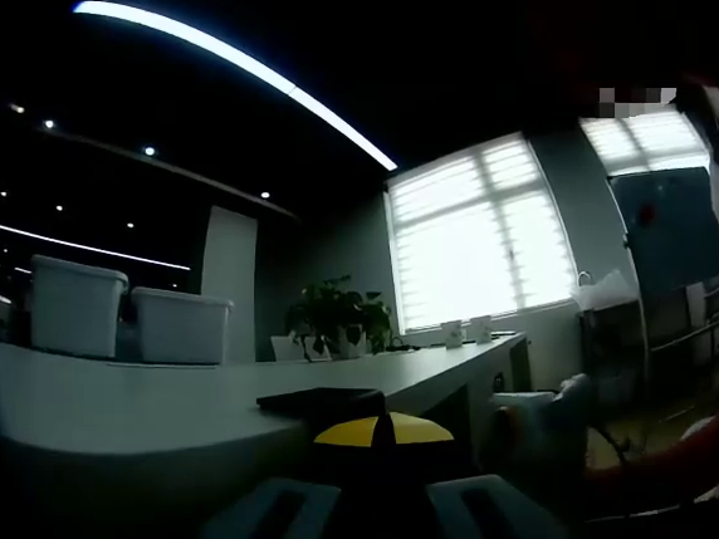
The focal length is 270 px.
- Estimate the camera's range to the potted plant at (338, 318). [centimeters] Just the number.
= 97
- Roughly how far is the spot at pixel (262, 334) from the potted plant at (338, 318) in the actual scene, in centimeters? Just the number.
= 308
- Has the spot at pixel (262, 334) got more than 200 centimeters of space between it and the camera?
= yes
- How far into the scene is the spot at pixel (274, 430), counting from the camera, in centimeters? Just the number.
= 8
